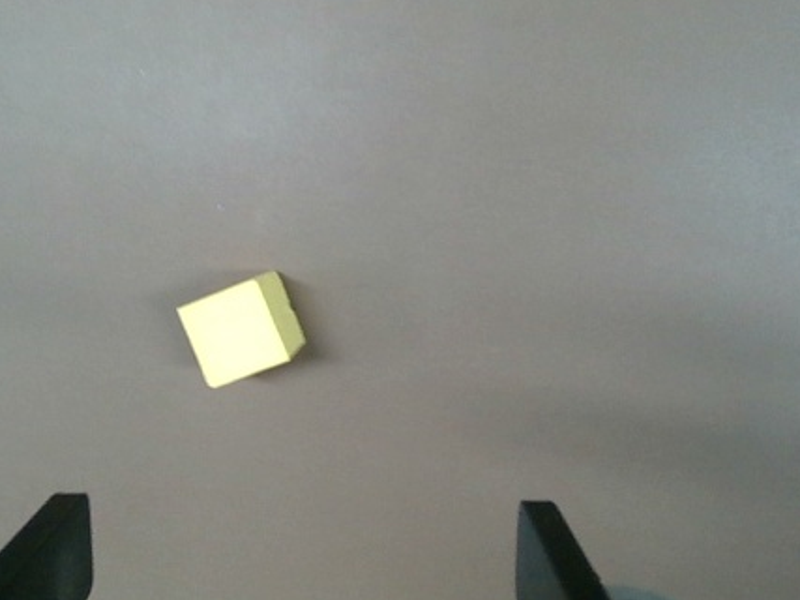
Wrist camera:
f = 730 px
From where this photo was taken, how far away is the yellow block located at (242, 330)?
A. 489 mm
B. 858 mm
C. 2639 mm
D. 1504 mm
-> A
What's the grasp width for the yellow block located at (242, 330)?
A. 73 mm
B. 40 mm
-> A
